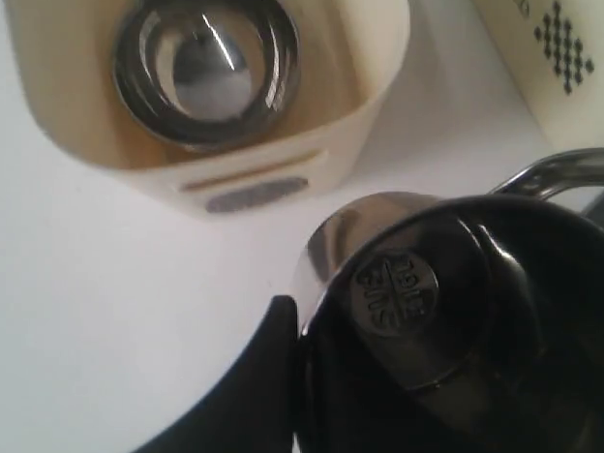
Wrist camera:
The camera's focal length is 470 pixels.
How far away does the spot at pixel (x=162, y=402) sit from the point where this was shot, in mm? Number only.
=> 328
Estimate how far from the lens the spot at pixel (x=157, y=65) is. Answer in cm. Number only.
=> 32.7
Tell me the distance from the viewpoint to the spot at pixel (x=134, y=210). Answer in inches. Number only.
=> 14.0
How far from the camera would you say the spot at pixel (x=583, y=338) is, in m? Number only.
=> 0.136
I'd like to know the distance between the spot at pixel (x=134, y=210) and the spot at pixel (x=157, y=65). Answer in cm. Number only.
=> 10.6
